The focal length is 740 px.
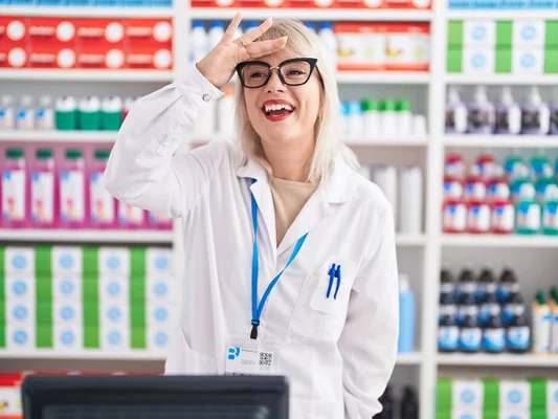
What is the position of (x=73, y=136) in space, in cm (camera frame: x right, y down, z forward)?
(-96, -34, 347)

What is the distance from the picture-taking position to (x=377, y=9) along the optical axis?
11.3 ft

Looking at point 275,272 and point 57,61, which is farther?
point 57,61

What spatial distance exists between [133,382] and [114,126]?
2798 millimetres

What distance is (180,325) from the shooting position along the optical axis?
180 cm

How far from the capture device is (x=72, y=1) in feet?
11.3

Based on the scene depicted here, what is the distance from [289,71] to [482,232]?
2104mm

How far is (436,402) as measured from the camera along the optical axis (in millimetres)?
3526

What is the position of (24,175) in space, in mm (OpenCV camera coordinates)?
(-1186, -159, 3456)

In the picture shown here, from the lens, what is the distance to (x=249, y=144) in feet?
5.98

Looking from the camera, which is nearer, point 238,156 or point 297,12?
point 238,156

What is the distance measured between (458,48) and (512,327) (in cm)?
134

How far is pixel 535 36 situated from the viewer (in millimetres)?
3392

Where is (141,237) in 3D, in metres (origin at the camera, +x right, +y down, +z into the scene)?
(-0.65, 0.13, 3.52)

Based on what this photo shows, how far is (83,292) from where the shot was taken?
3475 mm

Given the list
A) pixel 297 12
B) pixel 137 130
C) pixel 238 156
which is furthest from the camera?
pixel 297 12

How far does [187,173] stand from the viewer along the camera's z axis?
1.76 m

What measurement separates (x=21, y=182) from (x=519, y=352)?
2490 millimetres

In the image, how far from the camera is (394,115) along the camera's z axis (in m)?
3.48

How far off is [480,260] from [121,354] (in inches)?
74.7

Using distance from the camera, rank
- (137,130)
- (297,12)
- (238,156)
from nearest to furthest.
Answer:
1. (137,130)
2. (238,156)
3. (297,12)

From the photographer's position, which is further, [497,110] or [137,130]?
[497,110]

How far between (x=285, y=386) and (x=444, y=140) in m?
2.79
